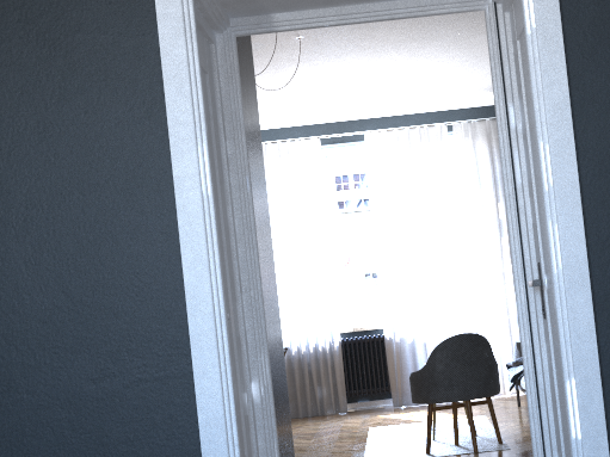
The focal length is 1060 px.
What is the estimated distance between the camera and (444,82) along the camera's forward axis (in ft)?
31.7

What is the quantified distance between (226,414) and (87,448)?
419mm

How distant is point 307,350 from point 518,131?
22.5ft

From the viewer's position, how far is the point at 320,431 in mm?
9243

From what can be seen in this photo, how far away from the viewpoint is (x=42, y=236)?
3186mm

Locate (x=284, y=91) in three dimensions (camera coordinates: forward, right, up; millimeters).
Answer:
(9383, -171, 1200)

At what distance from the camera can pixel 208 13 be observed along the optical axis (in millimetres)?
3827

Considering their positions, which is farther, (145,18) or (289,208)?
(289,208)

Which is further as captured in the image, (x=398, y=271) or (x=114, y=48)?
(x=398, y=271)

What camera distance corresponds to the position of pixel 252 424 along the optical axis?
3.95 meters

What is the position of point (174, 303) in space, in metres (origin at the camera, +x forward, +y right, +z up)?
(3.14, -0.38, -0.22)

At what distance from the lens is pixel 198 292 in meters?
3.11

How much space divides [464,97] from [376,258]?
1.82 m

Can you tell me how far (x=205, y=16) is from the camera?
3.85 metres

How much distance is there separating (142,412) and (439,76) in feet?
22.1

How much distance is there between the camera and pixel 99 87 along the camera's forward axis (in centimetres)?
320

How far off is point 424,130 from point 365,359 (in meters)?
2.39

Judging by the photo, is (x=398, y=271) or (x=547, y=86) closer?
(x=547, y=86)

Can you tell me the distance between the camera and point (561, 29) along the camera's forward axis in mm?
3068

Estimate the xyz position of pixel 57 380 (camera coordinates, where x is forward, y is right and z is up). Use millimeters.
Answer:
(3154, -721, -445)

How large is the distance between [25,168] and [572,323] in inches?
65.6
